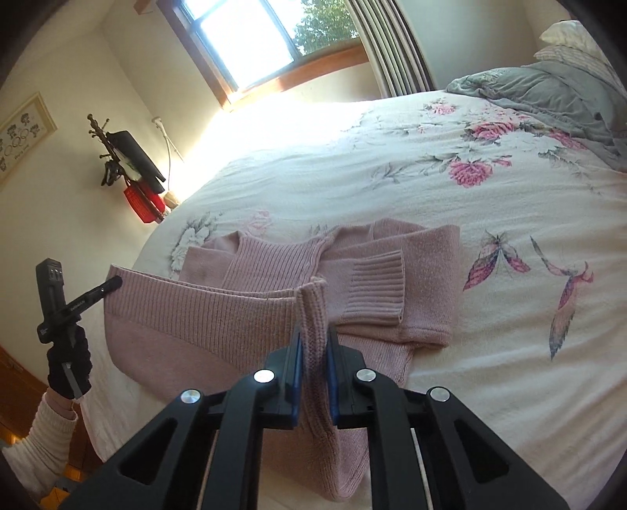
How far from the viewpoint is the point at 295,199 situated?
19.98 inches

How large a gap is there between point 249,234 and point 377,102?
0.823m

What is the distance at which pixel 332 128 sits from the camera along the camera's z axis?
821mm

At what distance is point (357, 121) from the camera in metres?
0.782

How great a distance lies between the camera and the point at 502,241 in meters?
0.225

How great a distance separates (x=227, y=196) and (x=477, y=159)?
62.4cm

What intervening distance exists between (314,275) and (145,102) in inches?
116.65

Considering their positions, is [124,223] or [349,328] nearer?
[349,328]

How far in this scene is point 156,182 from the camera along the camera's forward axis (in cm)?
169.6

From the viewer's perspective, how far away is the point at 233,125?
6.121 feet

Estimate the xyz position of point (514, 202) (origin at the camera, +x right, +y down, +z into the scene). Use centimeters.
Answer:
(27.6, -8.9, 23.5)

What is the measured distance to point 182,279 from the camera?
0.463 meters

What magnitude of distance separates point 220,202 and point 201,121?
1975 mm

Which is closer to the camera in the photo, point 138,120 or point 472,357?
point 472,357

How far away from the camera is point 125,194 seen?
1.647 metres

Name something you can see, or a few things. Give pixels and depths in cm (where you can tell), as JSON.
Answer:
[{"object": "grey blanket", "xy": [548, 93]}, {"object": "pink knitted sweater", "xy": [234, 314]}, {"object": "floral bedspread", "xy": [431, 168], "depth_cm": 37.4}, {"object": "red bag", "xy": [141, 200], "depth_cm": 173.2}]

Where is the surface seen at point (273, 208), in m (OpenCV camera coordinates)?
(-0.087, -0.129, 0.509)

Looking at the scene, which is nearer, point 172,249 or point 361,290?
point 361,290
